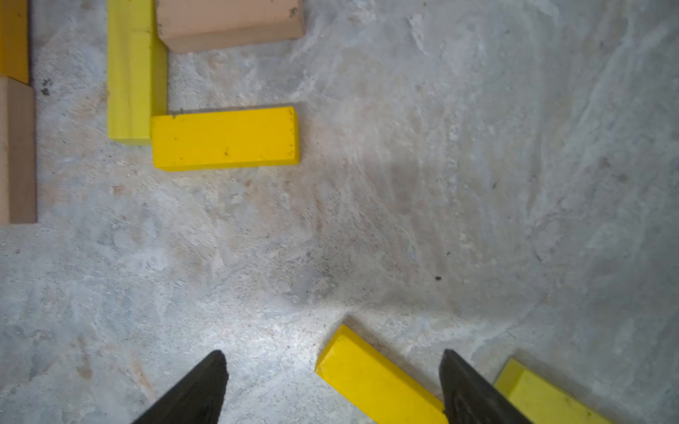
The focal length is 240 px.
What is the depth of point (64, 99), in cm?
17.0
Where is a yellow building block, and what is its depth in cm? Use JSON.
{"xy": [138, 52], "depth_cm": 15.0}
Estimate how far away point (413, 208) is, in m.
0.154
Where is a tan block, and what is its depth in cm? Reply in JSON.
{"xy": [199, 25], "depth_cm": 14.7}
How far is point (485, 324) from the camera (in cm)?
15.1
